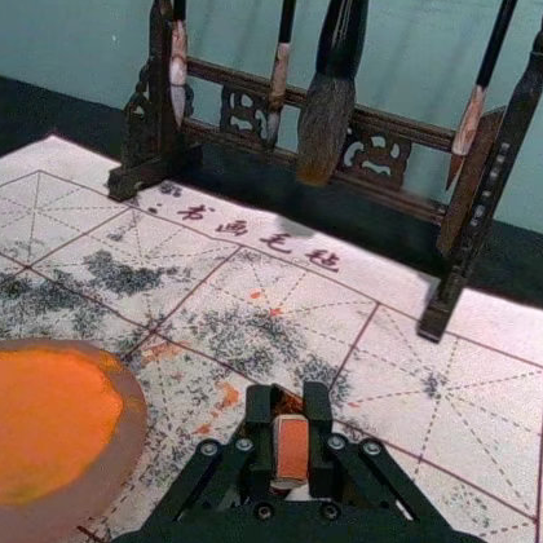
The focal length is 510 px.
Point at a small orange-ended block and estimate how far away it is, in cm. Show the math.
Location: (290, 447)
Endpoints: (290, 488), (292, 414)
Apparent size = sqrt((292 - 290)^2 + (488 - 414)^2) = 74 px
Physical size ≈ 2.1 cm
Distance from the camera = focal length * physical size / apparent size = 510 * 2.1 / 74 = 14.5 cm
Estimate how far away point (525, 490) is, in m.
0.221
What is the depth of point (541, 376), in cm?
27.8
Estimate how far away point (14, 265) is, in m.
0.319
